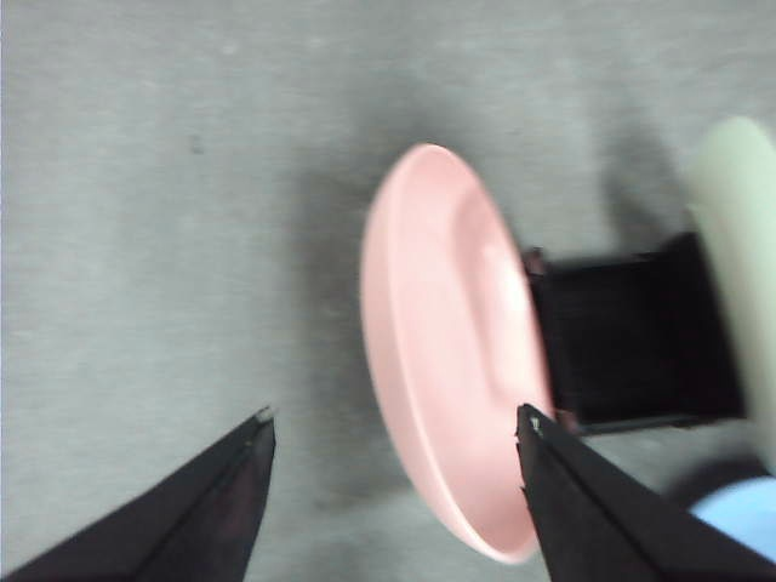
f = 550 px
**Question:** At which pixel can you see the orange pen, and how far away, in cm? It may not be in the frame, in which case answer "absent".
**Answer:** absent

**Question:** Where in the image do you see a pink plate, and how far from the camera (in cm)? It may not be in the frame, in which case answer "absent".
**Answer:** (441, 353), 30.3cm

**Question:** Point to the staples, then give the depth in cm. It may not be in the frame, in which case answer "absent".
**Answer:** absent

